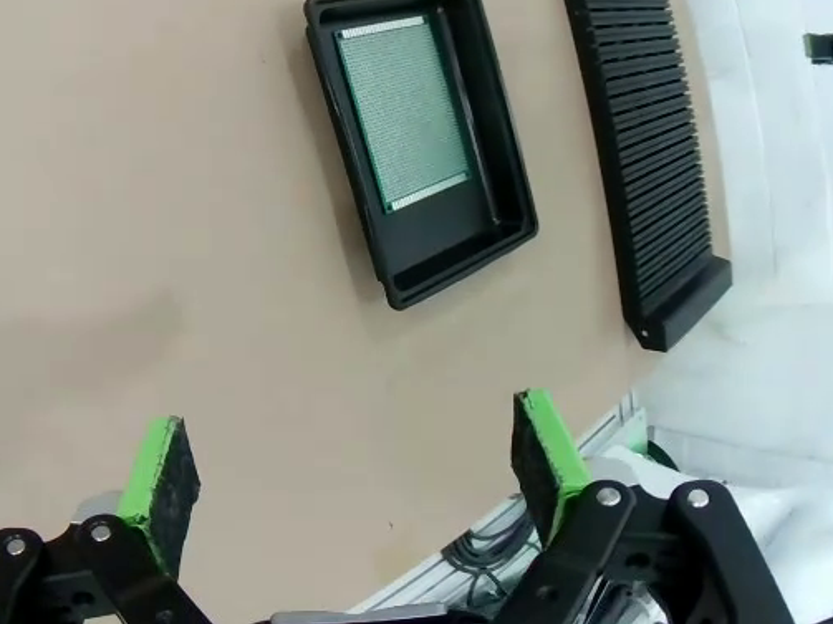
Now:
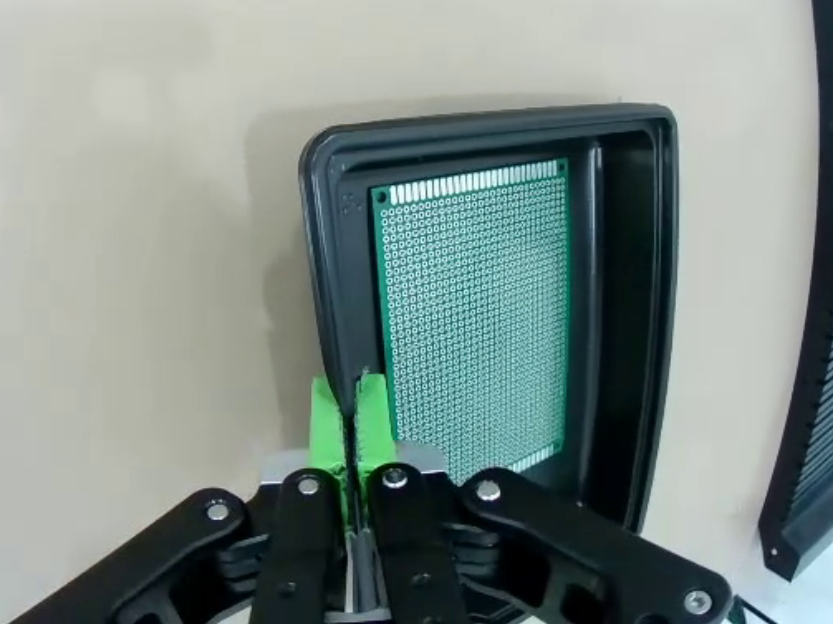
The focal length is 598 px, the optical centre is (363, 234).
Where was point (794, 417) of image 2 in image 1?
[615, 221]
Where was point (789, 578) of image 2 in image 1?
[666, 352]
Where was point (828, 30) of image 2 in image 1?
out of view
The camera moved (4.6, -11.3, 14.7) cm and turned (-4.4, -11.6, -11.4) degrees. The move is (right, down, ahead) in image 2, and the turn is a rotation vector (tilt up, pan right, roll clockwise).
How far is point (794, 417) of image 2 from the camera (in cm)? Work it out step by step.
Match in image 1: (615, 221)
Lens distortion: too large to triangulate
Depth ≈ 30.5 cm
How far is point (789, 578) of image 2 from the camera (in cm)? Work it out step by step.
Match in image 1: (666, 352)
Lens distortion: too large to triangulate
Depth ≈ 30.2 cm
